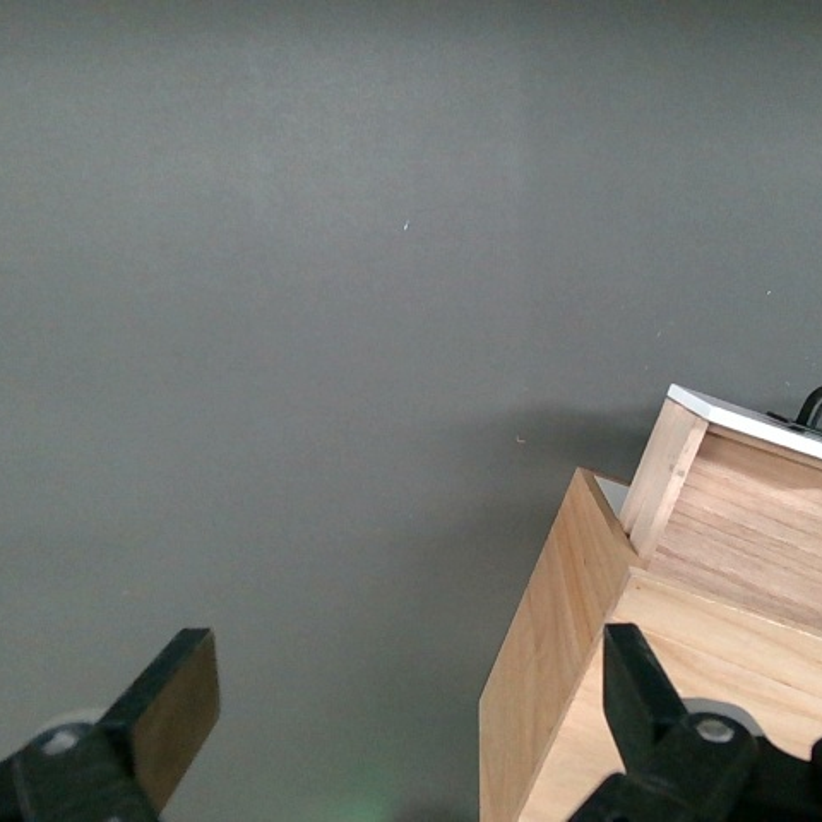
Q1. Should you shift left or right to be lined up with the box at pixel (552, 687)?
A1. Right.

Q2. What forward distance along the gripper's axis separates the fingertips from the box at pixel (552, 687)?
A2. Approx. 27.0 centimetres.

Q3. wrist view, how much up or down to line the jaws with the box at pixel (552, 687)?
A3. Down: 14.3 centimetres.

